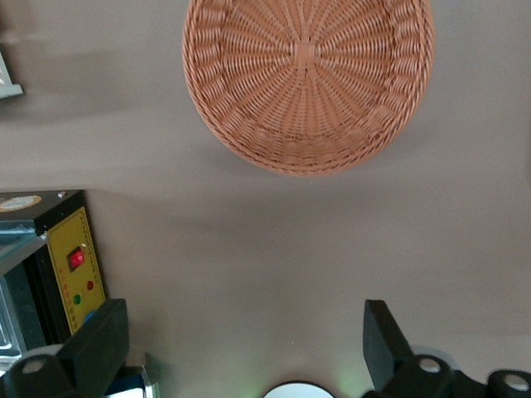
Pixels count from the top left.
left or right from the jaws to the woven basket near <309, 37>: Right
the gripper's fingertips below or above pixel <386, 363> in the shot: Above
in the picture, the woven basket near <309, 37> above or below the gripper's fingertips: Above
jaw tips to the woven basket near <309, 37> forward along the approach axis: 36.9 centimeters
